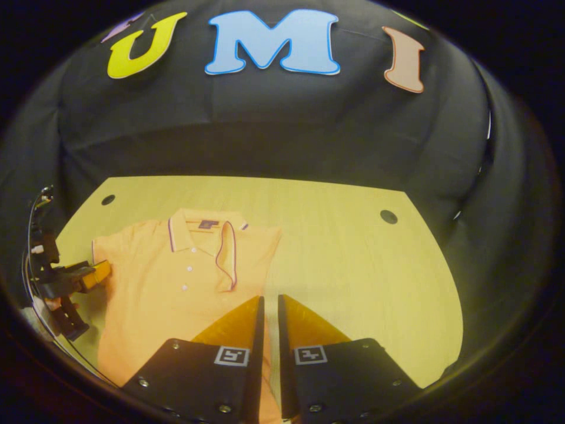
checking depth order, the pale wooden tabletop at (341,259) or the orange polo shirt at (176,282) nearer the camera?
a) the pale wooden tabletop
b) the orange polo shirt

b

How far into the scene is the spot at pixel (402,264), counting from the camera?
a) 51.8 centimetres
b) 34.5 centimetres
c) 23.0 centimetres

b

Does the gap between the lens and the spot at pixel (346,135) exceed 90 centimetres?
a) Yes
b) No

b

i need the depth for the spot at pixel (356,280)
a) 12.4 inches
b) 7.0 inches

a

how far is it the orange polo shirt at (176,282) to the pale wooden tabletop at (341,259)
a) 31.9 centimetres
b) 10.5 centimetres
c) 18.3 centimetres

a

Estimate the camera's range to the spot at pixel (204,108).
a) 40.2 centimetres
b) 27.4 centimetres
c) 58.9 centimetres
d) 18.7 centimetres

a

